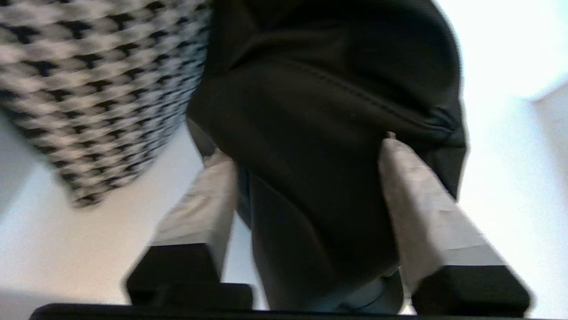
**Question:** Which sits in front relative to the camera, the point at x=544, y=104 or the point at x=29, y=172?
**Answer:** It's the point at x=29, y=172.

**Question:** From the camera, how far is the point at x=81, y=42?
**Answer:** It's roughly 15.8 cm from the lens.

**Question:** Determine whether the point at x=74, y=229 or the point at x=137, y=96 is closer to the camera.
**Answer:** The point at x=137, y=96, by the look of it.

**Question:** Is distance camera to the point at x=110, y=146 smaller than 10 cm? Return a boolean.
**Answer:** False

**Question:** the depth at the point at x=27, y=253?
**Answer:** I'd say 24.0 cm.

